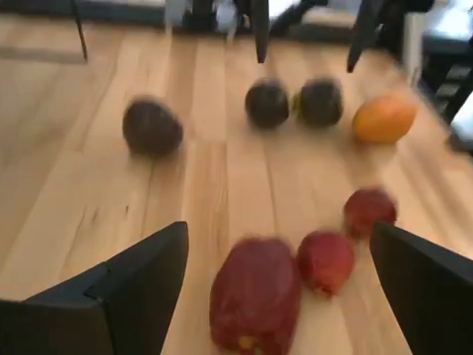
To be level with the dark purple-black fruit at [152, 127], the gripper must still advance 21.6 cm.
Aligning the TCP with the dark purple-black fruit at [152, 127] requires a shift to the left.
